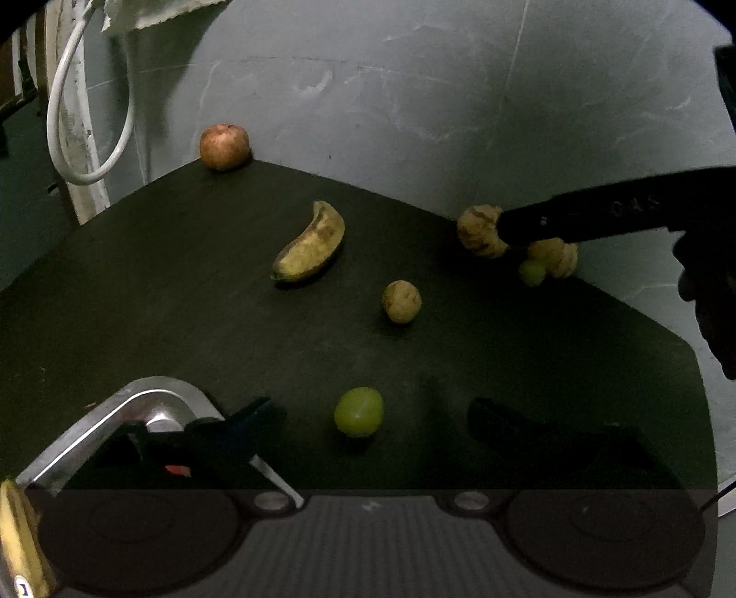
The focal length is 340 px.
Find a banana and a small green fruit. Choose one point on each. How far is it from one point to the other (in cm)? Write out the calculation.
Banana: at (300, 260), depth ≈ 23.1 cm
Small green fruit: at (359, 412), depth ≈ 16.5 cm
Difference in the image plane ≈ 9.7 cm
Depth difference = 23.1 − 16.5 = 6.6 cm
Total distance = √(difference in the image plane² + depth difference²) = √(9.7² + 6.6²) = 11.7 cm
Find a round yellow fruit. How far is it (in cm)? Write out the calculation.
Position in the image: (402, 300)
Edge pixels: (386, 287), (415, 316)
Size in the image = √((415 − 386)² + (316 − 287)²) = 41 px
Actual size ≈ 2.7 cm
Distance = focal length × actual size / size in the image = 340 × 2.7 / 41 = 22.4 cm
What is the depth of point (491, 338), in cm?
24.2
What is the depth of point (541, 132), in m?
0.253
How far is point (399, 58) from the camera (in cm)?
25.9
